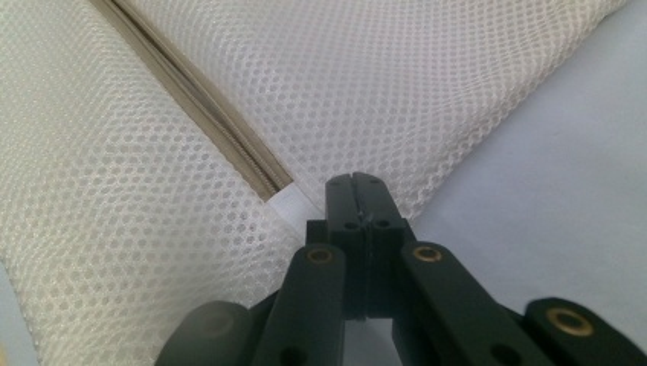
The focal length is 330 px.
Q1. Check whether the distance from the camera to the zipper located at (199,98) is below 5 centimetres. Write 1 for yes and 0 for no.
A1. 0

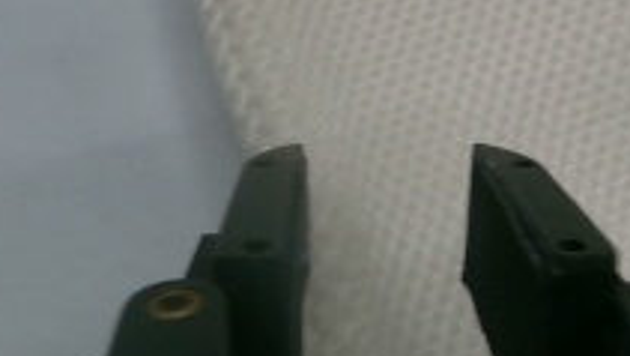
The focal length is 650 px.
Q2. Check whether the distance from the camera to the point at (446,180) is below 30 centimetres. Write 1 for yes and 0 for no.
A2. 1

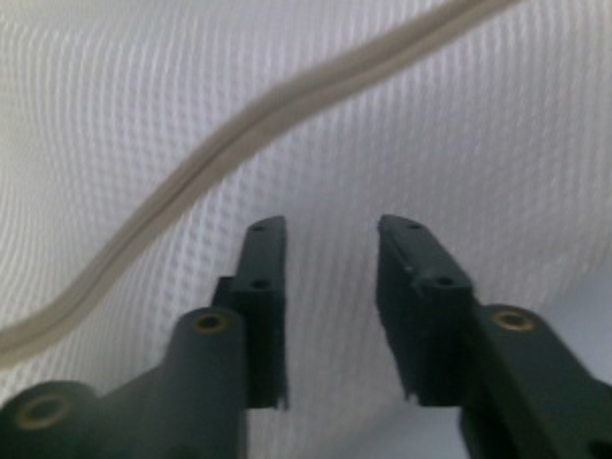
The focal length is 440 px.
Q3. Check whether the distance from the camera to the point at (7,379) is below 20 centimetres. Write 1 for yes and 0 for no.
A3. 1

